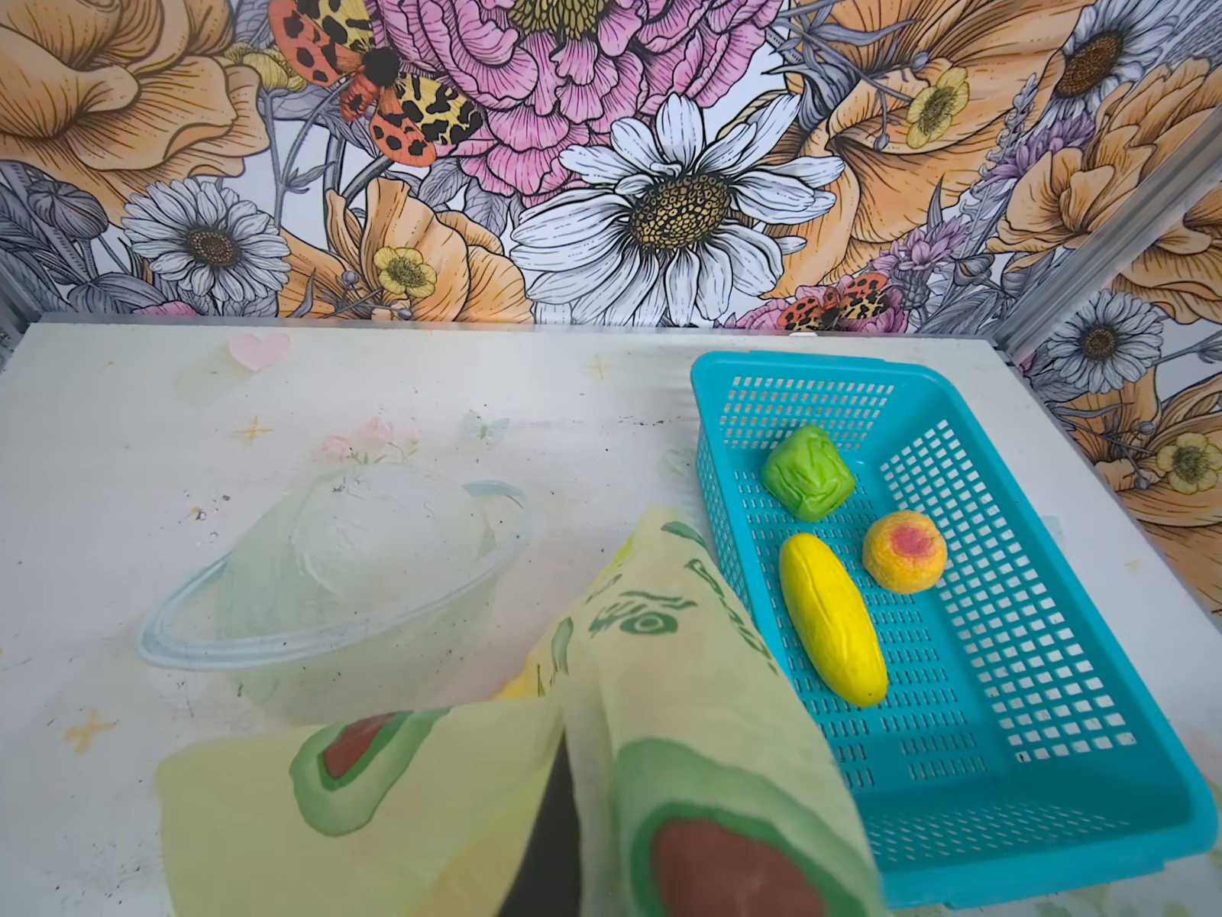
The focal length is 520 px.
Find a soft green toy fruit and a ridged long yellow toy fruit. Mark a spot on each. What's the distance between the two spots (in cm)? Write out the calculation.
Soft green toy fruit: at (808, 479), depth ≈ 45.6 cm
Ridged long yellow toy fruit: at (823, 597), depth ≈ 39.5 cm
Gap across the image ≈ 8.1 cm
Depth gap = 45.6 − 39.5 = 6.1 cm
Distance = √(gap across the image² + depth gap²) = √(8.1² + 6.1²) = 10.1 cm
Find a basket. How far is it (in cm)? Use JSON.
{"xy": [1022, 778], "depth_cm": 38.2}
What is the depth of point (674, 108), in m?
0.456
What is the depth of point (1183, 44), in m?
0.486
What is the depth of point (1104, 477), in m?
0.674
